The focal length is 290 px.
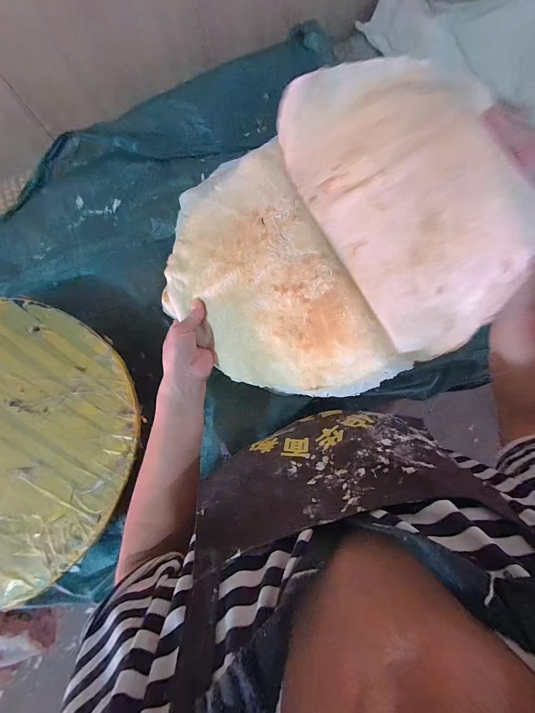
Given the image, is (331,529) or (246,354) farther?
(246,354)

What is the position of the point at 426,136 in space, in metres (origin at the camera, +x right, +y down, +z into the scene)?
(0.156, -0.216, 0.280)

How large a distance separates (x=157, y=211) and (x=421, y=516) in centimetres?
65.6

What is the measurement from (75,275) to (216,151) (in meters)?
0.386

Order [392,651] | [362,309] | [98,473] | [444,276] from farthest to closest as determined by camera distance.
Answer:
[98,473]
[362,309]
[444,276]
[392,651]

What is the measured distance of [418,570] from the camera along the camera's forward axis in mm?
165

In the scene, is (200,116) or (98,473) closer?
(98,473)

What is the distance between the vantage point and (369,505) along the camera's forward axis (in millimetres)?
213

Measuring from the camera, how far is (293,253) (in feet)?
1.154

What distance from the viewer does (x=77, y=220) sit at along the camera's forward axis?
60.0 cm

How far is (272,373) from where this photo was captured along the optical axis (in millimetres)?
377

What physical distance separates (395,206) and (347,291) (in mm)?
97

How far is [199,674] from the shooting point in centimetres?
15.7

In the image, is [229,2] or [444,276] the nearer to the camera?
[444,276]

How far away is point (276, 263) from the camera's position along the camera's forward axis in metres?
0.361

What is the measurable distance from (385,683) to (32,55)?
37.61 inches

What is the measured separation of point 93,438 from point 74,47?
29.04 inches

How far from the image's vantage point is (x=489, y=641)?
0.132 m

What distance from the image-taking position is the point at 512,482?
0.749 feet

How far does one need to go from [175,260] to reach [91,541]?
398mm

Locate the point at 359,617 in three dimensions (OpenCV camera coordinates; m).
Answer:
(0.050, 0.142, 0.157)

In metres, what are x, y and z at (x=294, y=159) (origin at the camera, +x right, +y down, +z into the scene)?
(0.036, -0.252, 0.368)

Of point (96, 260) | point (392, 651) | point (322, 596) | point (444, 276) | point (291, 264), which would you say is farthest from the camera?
point (96, 260)
